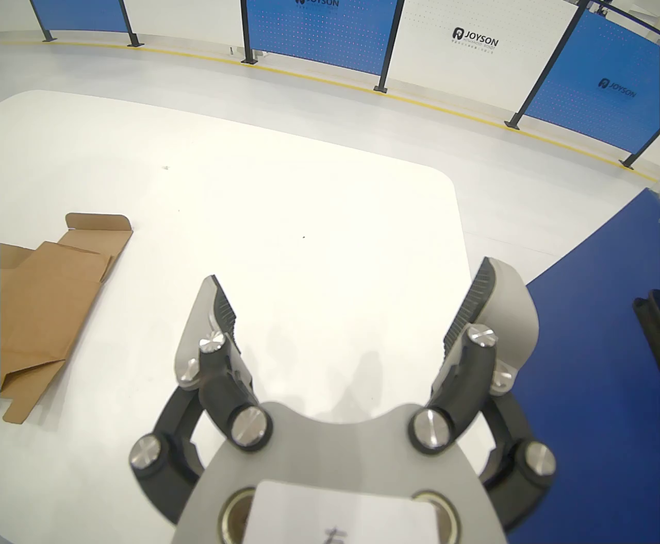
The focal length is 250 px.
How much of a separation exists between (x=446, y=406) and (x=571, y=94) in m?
3.308

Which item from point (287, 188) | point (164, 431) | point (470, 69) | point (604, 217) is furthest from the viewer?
point (470, 69)

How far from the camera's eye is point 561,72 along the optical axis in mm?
2016

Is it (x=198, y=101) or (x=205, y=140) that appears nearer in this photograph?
(x=205, y=140)

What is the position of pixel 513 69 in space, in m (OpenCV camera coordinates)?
(1.558, -1.734, 2.128)

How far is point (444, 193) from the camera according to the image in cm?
43.7

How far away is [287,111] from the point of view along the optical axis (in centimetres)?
204.1

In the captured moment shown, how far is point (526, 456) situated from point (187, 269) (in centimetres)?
31.2

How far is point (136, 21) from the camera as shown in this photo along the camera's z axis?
95.18 inches

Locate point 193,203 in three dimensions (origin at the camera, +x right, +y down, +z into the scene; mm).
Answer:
(-206, -82, 339)

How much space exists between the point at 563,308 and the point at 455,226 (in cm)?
18.0

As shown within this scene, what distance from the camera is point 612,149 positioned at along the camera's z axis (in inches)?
92.39

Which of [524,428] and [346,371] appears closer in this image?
[524,428]

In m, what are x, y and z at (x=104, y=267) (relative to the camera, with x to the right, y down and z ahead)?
(-0.262, 0.007, 0.256)

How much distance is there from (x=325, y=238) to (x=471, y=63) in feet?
9.383

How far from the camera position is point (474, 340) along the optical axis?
79 mm

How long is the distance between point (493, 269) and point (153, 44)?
4216 mm

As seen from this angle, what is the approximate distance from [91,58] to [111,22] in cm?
57.4

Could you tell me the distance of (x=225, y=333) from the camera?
86 millimetres

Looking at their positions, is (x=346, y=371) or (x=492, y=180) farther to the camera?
(x=492, y=180)

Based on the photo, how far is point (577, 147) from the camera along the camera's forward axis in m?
2.420

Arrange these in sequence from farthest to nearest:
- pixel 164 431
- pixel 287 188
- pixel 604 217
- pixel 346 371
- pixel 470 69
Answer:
pixel 470 69 → pixel 604 217 → pixel 287 188 → pixel 346 371 → pixel 164 431

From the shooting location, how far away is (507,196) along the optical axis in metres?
1.730
